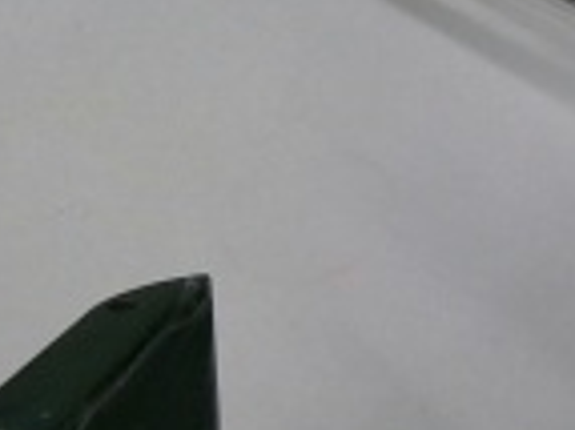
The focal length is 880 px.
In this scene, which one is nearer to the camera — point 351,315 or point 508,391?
point 508,391

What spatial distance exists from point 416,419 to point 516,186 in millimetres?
59

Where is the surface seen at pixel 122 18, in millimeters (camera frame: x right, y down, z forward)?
(-45, -56, 266)

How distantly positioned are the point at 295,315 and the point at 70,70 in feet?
0.370

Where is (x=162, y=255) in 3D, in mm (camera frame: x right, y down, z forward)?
(-26, 9, 200)

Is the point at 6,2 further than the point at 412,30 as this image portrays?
Yes

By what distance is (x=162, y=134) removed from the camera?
0.227 m

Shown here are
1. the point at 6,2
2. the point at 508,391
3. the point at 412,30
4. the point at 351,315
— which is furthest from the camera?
the point at 6,2

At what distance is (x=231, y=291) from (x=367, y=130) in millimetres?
52

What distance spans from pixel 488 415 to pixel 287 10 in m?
0.139

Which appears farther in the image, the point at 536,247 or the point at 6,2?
the point at 6,2

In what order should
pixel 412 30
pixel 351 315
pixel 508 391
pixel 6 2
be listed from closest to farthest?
pixel 508 391
pixel 351 315
pixel 412 30
pixel 6 2

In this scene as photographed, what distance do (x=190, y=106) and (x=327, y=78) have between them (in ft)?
0.116

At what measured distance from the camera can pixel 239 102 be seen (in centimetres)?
22.8

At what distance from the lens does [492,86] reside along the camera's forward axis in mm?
209

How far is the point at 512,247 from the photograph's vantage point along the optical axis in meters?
0.176

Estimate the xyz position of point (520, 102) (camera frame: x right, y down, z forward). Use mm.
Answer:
(55, -27, 203)

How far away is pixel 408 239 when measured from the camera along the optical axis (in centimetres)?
18.5

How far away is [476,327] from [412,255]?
0.023 m

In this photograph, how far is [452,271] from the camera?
0.176 metres

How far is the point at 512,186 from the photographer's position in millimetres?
186

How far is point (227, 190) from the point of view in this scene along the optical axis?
208 millimetres

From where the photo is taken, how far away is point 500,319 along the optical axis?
0.542ft
